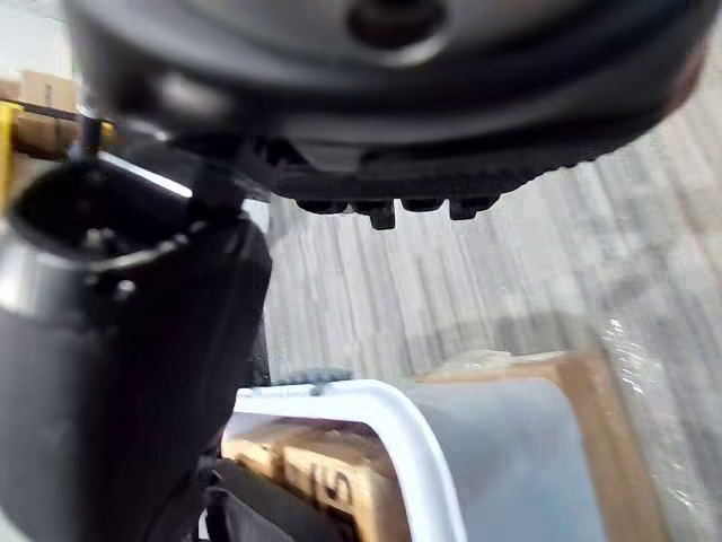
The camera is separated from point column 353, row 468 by 24.9 cm.
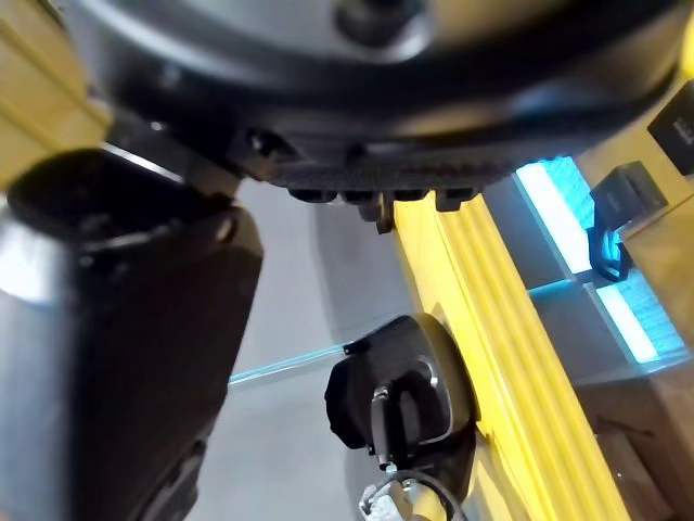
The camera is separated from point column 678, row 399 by 36.6 cm.
